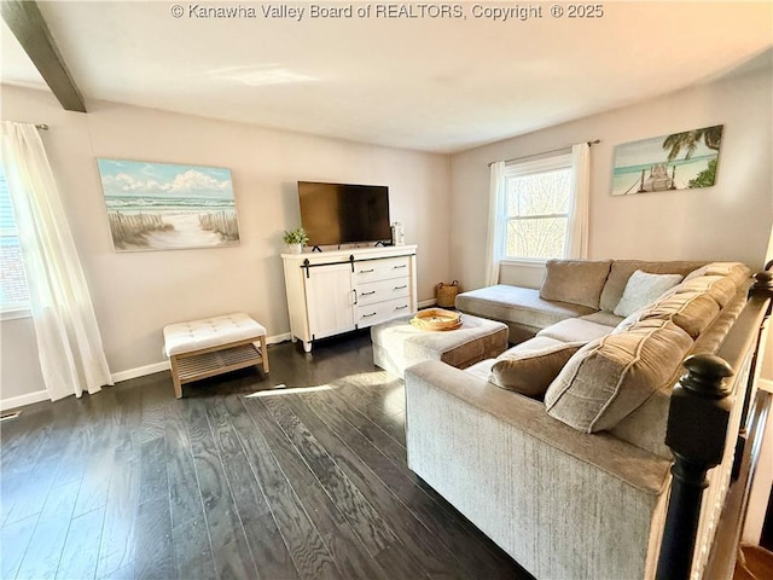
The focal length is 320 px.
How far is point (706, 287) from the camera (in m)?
1.569
